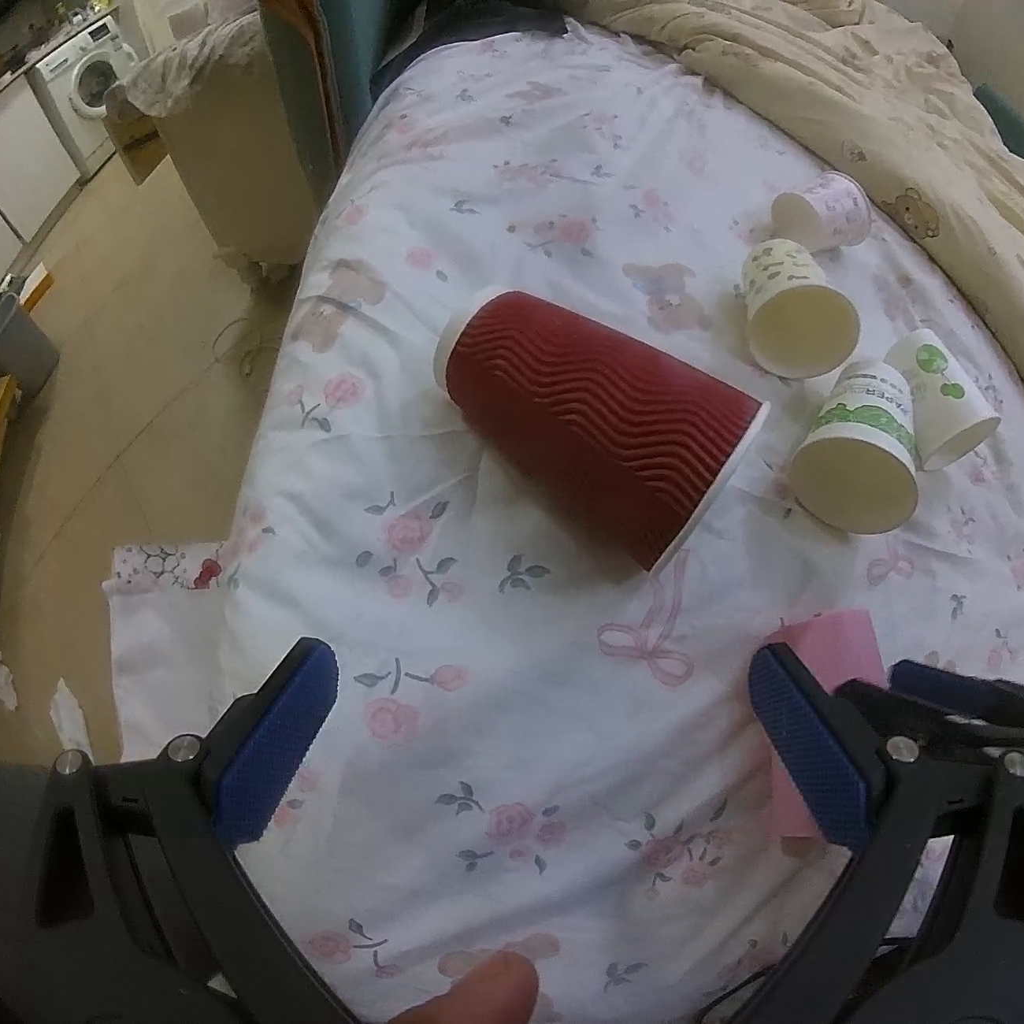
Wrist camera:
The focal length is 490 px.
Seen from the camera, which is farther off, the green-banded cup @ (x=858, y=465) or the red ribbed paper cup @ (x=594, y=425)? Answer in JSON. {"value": "green-banded cup"}
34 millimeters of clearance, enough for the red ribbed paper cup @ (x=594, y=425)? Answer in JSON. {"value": false}
